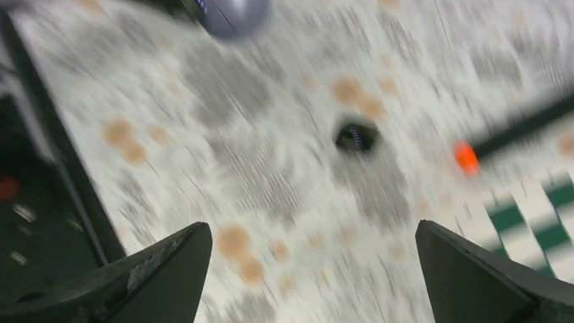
(1) Left or right of the gripper: the small black oval case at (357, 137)?
Solution: right
(2) Along the approach axis, how far is the small black oval case ahead of the jaws?
Solution: 24.1 cm along the approach axis.
